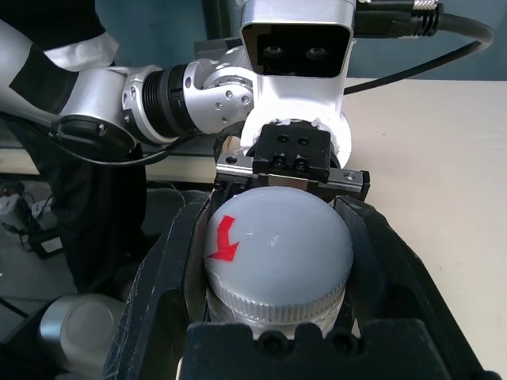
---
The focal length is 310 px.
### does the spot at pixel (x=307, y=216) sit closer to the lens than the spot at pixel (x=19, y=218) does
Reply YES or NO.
YES.

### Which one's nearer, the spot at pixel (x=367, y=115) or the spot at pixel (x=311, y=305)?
The spot at pixel (x=311, y=305).

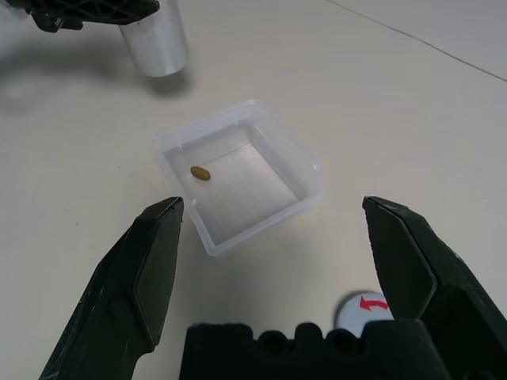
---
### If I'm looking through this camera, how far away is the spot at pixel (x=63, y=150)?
314 mm.

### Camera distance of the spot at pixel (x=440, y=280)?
75 mm.

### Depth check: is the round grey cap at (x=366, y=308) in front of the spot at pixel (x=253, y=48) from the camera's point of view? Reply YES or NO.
YES.

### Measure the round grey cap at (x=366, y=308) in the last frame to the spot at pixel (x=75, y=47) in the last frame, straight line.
491 mm.

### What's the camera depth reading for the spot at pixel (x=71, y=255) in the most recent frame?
241 mm.

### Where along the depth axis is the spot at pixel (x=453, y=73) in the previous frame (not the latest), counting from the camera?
1176 mm.

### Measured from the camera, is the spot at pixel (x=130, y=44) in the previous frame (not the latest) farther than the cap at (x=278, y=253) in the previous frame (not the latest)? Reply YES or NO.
YES.

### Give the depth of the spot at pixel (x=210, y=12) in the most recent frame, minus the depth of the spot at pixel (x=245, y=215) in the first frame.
396 mm.

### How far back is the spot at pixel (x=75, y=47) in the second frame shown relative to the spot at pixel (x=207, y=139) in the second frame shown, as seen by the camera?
151 mm.

